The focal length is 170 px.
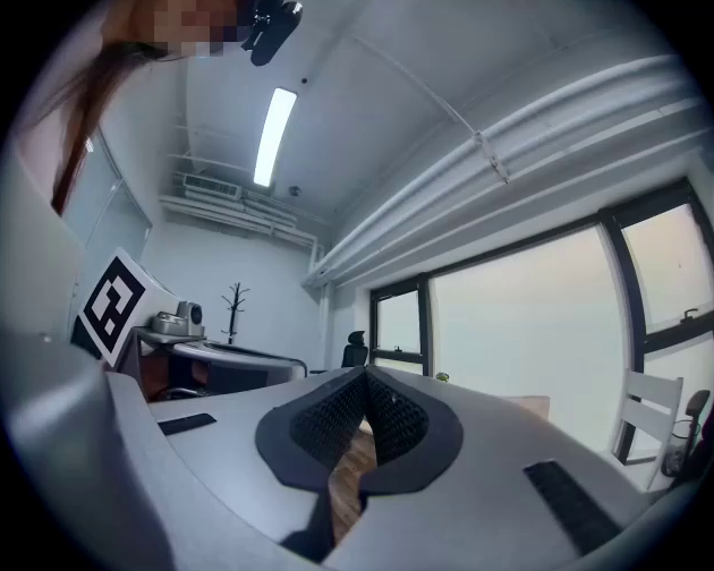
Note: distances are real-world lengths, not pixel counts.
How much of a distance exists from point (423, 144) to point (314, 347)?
3317mm

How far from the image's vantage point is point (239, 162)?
1856 millimetres

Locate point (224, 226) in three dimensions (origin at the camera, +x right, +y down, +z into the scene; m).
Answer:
(-2.290, -1.019, 2.488)

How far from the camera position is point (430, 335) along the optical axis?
5.138 feet

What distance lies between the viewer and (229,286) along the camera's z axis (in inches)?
92.10

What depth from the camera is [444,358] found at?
1448 millimetres

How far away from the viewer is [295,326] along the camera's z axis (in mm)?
2751

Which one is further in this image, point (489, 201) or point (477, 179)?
point (489, 201)

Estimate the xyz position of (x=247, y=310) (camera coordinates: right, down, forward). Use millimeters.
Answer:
(-1689, 393, 2402)

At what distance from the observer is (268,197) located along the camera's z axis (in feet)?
8.638

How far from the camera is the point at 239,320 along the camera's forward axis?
90.62 inches

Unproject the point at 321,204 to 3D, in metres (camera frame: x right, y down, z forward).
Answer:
(-0.639, -1.432, 2.844)

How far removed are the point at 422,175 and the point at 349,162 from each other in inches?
62.33

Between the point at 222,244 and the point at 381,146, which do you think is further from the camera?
the point at 222,244

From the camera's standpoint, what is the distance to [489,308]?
118.5 centimetres

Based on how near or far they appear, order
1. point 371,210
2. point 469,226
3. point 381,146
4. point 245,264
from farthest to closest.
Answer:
point 245,264
point 371,210
point 381,146
point 469,226

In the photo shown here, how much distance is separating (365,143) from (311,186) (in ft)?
3.631

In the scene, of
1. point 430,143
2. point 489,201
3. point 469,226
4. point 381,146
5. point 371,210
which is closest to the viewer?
point 489,201

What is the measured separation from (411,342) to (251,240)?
2975 millimetres

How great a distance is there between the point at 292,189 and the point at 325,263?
1.175 metres

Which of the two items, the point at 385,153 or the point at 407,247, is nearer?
the point at 407,247

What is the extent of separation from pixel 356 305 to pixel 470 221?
1714 millimetres

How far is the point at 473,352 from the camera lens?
48.16 inches
